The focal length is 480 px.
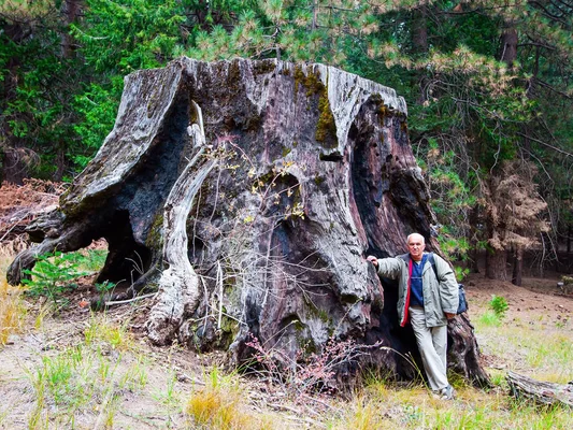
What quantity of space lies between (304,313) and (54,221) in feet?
10.4

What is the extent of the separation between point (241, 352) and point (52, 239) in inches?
111

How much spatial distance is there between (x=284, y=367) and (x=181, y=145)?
2673 millimetres

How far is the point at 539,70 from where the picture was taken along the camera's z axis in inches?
697

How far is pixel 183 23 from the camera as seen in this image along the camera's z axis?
1451 centimetres

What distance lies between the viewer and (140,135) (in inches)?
209

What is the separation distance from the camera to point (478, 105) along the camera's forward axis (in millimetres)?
11953

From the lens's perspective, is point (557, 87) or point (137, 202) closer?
point (137, 202)

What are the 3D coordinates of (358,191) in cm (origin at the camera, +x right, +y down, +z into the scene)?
(81, -26, 542)

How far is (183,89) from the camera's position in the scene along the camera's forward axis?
17.0ft

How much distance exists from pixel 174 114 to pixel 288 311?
2.49 meters

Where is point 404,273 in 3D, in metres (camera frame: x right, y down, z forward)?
(1.25, 0.62, 5.11)

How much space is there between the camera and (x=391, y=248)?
213 inches

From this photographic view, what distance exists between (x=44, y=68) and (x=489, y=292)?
50.1ft

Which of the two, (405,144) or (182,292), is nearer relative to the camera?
(182,292)

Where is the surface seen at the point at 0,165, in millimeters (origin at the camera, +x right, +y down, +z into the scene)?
(-11518, -2013, 19446)

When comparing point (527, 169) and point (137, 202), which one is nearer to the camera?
point (137, 202)

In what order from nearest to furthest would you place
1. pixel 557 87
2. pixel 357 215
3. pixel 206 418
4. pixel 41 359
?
pixel 206 418, pixel 41 359, pixel 357 215, pixel 557 87

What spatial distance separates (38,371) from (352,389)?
2552 millimetres

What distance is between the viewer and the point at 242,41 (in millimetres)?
9536

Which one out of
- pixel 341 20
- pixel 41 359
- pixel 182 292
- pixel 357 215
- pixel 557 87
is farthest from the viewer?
pixel 557 87

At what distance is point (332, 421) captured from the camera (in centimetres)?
333

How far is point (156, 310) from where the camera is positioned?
13.8ft
